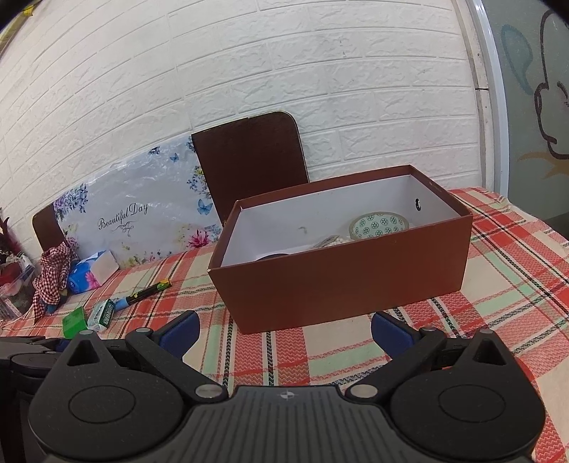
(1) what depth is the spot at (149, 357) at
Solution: 6.8 centimetres
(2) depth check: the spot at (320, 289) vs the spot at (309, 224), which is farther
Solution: the spot at (309, 224)
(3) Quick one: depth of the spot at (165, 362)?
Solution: 6.6 centimetres
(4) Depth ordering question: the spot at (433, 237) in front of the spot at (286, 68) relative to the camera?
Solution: yes
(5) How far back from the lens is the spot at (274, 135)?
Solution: 49.0 centimetres
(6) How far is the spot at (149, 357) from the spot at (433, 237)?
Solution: 25.2 centimetres
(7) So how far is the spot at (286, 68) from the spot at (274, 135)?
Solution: 14.9 centimetres
